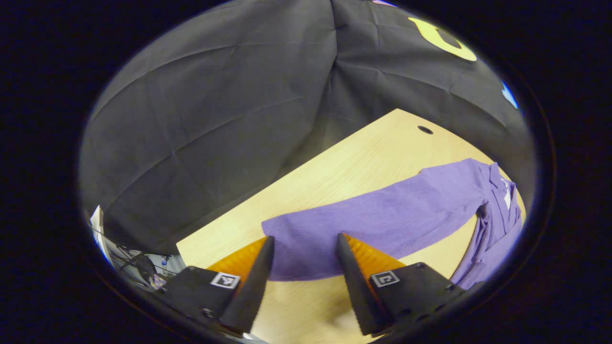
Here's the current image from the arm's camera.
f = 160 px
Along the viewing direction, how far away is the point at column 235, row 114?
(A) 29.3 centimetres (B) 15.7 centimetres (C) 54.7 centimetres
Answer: (C) 54.7 centimetres
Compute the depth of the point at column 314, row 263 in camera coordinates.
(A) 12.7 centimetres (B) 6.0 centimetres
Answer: (A) 12.7 centimetres
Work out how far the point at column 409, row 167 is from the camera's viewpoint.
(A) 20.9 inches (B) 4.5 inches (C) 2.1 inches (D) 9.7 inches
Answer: (D) 9.7 inches
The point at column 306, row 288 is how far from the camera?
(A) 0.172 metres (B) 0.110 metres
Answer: (B) 0.110 metres
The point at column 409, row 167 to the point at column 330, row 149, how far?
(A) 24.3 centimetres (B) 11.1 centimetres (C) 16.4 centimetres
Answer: (C) 16.4 centimetres
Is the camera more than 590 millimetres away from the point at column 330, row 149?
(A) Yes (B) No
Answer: (B) No
